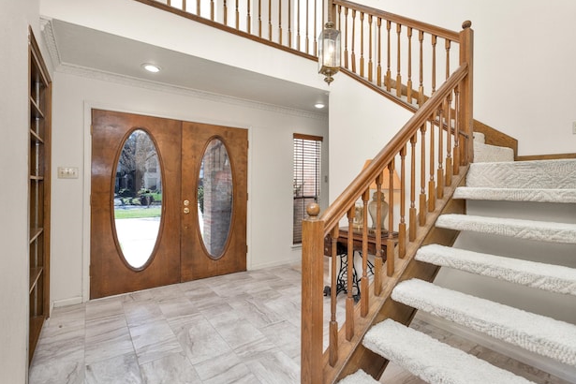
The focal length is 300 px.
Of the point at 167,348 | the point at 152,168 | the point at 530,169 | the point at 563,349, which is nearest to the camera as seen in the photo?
the point at 563,349

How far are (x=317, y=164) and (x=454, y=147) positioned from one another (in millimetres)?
2945

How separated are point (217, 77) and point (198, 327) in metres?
2.46

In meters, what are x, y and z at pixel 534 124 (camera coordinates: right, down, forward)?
(2.12, -0.58, 2.55)

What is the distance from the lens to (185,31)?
2.57 m

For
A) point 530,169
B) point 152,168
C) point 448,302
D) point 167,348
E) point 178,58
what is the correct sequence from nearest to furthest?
1. point 448,302
2. point 530,169
3. point 167,348
4. point 178,58
5. point 152,168

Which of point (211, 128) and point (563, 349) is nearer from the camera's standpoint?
point (563, 349)

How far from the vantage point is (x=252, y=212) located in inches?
166

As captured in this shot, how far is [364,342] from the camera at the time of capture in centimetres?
150

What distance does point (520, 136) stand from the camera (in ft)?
8.66

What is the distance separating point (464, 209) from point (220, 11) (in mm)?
4168

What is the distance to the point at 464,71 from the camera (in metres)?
2.08

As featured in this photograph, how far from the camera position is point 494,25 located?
2.77 m

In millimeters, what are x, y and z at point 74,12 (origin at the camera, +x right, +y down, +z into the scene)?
(-1530, -1285, 2134)

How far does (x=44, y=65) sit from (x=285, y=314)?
2881 millimetres

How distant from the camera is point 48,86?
259 centimetres

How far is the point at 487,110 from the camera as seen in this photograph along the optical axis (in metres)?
2.83

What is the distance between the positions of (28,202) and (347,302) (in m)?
1.93

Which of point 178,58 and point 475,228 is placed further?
point 178,58

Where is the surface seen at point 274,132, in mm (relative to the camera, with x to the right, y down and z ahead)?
(-194, -881, 4403)

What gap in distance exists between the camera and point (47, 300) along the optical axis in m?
2.63

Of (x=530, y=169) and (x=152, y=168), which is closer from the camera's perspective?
(x=530, y=169)

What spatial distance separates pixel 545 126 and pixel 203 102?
354 centimetres
